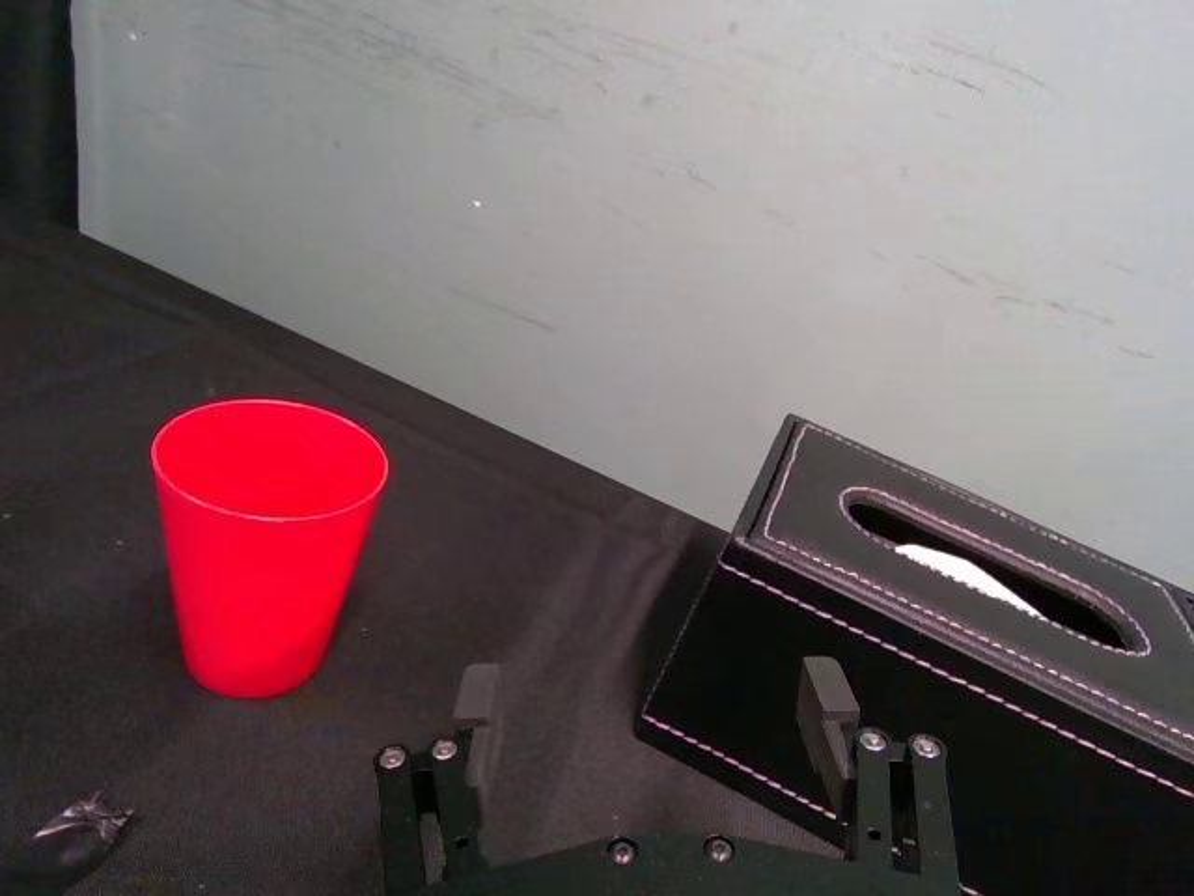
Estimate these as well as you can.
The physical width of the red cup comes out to 5.6 cm.
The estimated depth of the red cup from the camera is 25.4 cm.
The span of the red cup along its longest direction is 9.3 cm.
